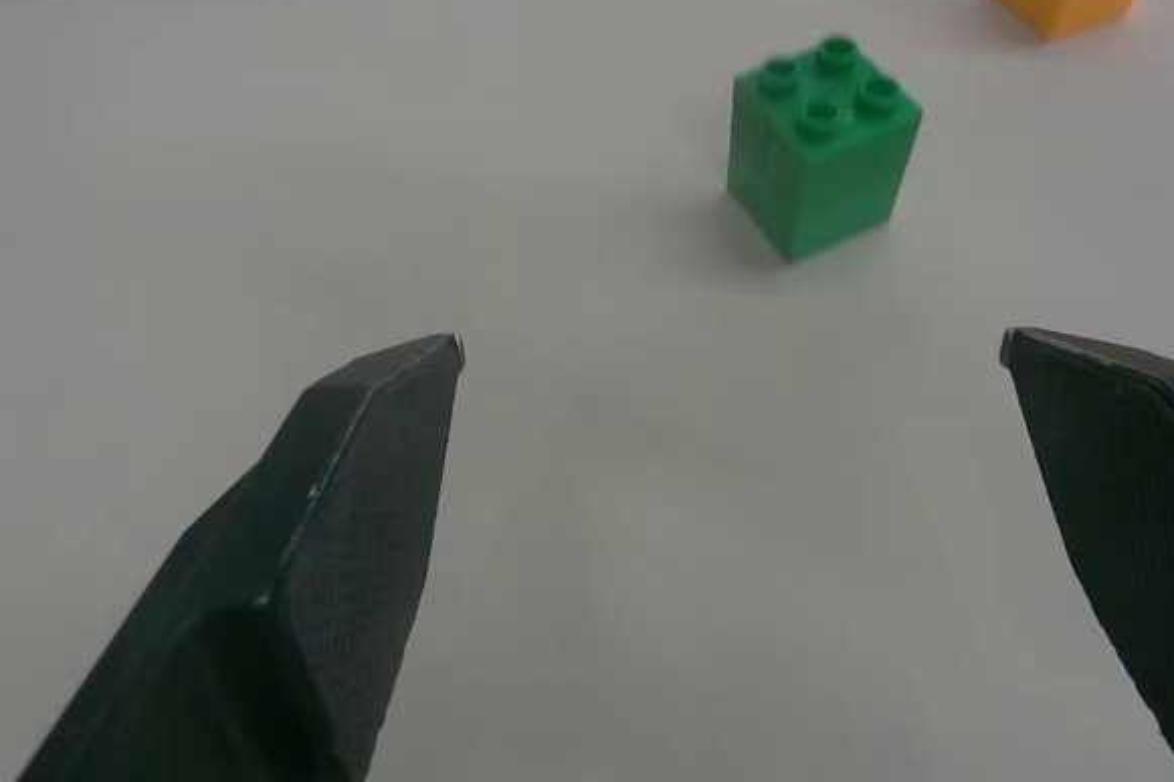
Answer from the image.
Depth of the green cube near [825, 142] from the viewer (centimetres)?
16.6 cm
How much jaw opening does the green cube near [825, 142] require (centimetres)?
4.9 cm
